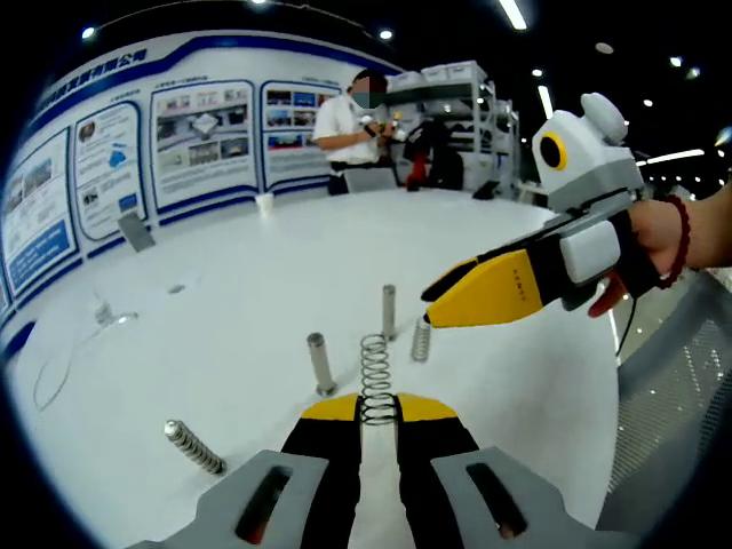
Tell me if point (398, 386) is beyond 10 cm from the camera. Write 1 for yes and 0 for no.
1
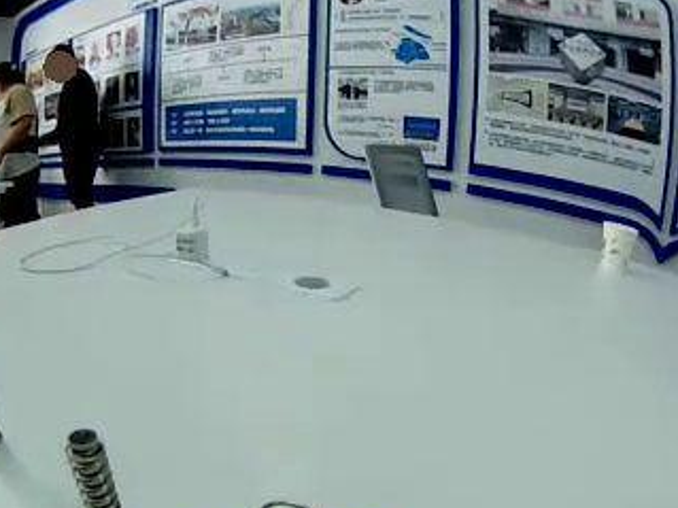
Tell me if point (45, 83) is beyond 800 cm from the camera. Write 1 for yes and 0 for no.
0
